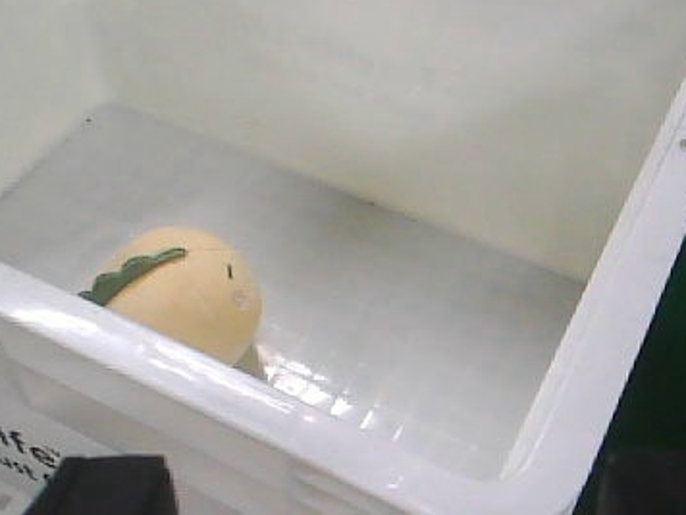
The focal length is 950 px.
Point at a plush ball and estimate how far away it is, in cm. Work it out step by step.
Pixel: (178, 280)
Edges: (118, 251), (260, 317)
Size in pixels = √((260 − 118)² + (317 − 251)²) = 157 px
True size ≈ 6.6 cm
Distance from the camera = focal length × true size / size in pixels = 950 × 6.6 / 157 = 39.9 cm
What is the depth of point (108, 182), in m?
0.553
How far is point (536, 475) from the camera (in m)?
0.206
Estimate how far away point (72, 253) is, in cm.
51.5
